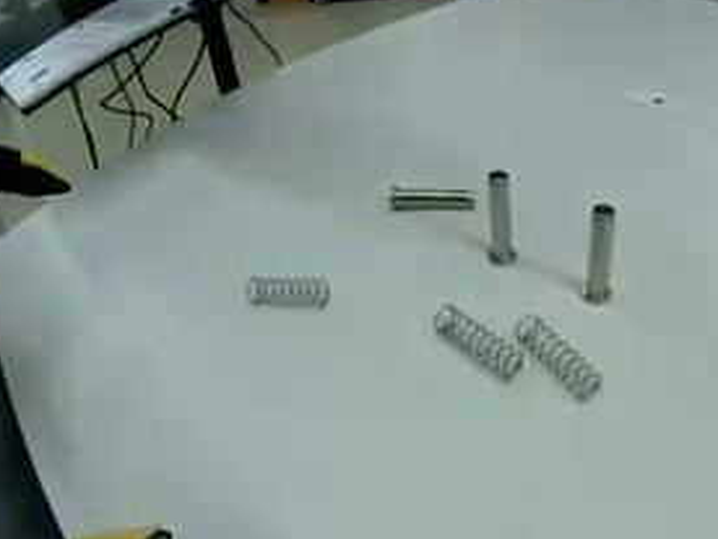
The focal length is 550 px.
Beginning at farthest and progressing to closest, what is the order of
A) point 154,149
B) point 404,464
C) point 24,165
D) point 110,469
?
1. point 154,149
2. point 24,165
3. point 110,469
4. point 404,464

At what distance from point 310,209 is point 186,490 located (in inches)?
9.12

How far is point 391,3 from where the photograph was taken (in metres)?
4.227

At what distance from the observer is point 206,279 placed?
374 mm

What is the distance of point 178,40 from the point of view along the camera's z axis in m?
4.488

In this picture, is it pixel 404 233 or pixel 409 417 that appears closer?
pixel 409 417

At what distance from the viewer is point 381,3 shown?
4312 millimetres

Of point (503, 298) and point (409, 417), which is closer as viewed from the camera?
point (409, 417)

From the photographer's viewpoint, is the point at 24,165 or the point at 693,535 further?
the point at 24,165

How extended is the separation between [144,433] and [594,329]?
0.250 metres

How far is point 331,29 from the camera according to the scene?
12.685 ft

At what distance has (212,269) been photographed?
1.254 feet

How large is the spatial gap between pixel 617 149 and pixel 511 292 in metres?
0.194

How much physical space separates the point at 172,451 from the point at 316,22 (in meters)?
4.400

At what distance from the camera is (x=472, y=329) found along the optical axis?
27.9 centimetres

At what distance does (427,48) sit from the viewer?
2.253 feet

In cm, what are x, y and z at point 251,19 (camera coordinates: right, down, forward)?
(-108.8, -228.6, 468.3)

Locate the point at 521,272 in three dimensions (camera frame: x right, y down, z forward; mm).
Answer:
(94, 1, 311)

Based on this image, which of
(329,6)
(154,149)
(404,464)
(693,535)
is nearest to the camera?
(693,535)

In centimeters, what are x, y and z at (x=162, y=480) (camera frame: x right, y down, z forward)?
(-10.4, 10.2, 25.3)

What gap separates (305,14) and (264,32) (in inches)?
19.76

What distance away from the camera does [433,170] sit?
1.391ft

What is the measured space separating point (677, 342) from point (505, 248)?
0.373 ft
